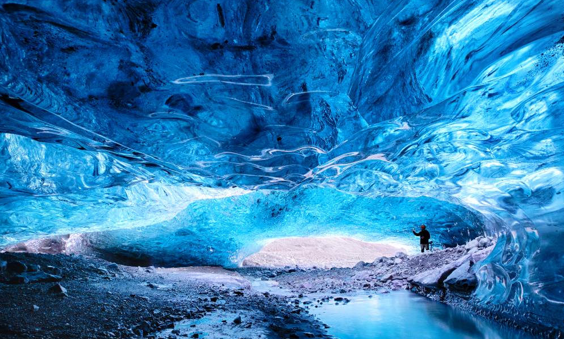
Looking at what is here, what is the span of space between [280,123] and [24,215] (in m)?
8.13

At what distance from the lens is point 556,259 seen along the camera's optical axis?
12.9 ft

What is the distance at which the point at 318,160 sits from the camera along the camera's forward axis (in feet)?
20.6

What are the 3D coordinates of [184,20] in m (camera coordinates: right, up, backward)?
(-0.94, 1.46, -2.91)

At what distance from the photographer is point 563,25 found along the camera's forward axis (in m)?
2.34

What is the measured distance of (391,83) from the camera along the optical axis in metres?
3.65

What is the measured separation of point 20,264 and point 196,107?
5.22 metres

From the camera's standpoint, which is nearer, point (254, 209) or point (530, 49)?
point (530, 49)

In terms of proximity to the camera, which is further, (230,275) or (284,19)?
(230,275)

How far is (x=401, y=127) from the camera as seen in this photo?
459 cm

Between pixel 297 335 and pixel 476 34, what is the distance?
4.04 meters

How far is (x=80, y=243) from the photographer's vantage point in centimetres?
1244

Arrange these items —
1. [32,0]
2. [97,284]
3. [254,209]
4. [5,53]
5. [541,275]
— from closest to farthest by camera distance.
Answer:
[32,0]
[5,53]
[541,275]
[97,284]
[254,209]

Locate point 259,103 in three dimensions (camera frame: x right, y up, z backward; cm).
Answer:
(-32, 98, -426)

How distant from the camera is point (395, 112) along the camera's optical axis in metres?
4.19

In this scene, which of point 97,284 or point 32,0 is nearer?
point 32,0

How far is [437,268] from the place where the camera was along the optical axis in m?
7.61

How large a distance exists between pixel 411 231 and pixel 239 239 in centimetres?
826

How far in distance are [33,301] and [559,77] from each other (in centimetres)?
721

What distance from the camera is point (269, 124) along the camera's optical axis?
4844mm

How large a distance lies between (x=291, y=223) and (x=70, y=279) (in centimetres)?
778

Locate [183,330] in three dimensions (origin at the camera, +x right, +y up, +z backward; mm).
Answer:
(-1261, -2088, -3647)

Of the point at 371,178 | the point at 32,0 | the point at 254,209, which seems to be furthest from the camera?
the point at 254,209
